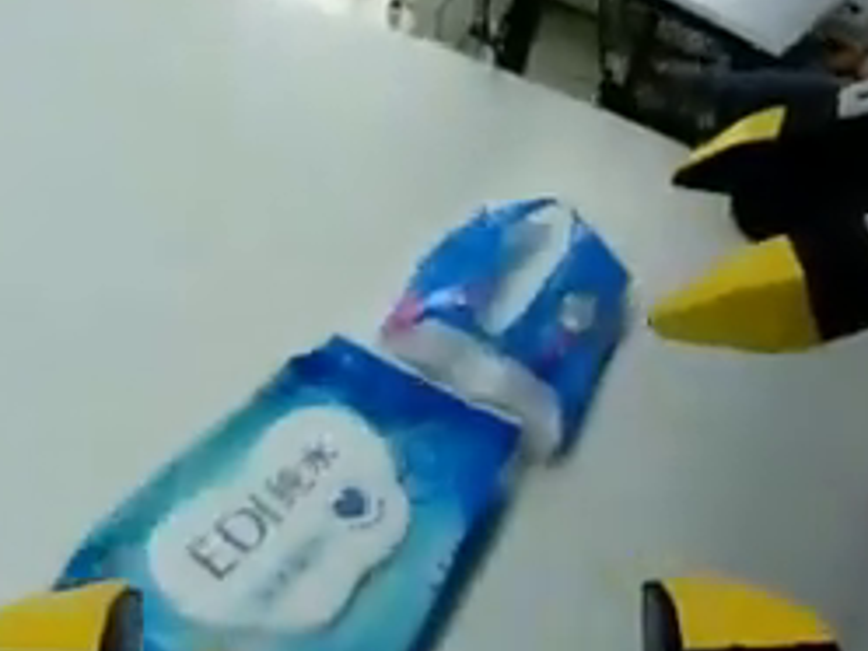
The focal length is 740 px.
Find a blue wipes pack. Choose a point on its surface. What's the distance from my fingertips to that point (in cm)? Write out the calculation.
Where the fingertips would meet: pixel (381, 547), depth ~ 12.4 cm
Blue wipes pack: pixel (512, 313), depth ~ 33.6 cm
Ahead = object depth - fingertip depth = 33.6 - 12.4 = 21.2 cm
Right of the fingertips ~ 5.6 cm
Down from the fingertips ~ -2.7 cm
Straight-line distance = sqrt(ahead**2 + right**2 + down**2) = sqrt(21.2**2 + 5.6**2 + (-2.7)**2) = 22.1 cm
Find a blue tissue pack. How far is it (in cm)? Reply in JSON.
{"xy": [302, 551], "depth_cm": 25.5}
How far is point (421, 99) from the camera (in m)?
0.58
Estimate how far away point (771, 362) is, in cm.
40.2
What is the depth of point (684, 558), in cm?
30.4
